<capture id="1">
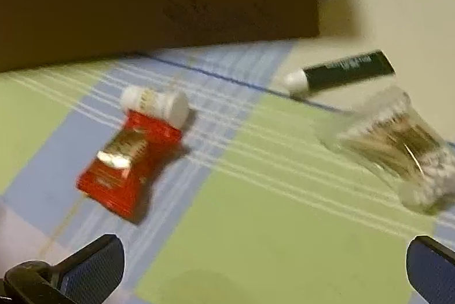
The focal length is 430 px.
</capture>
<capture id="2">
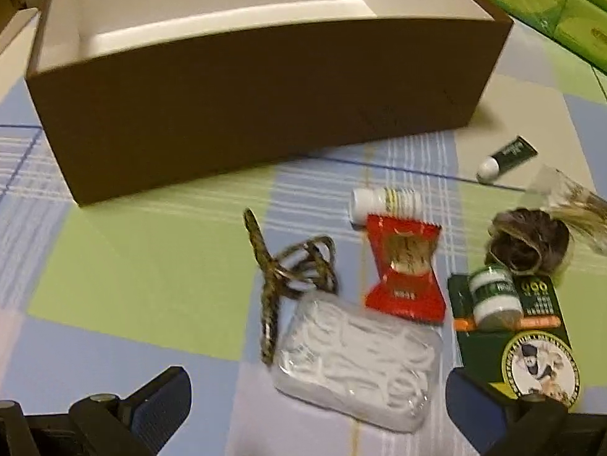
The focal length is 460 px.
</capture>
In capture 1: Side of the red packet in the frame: left.
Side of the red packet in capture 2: right.
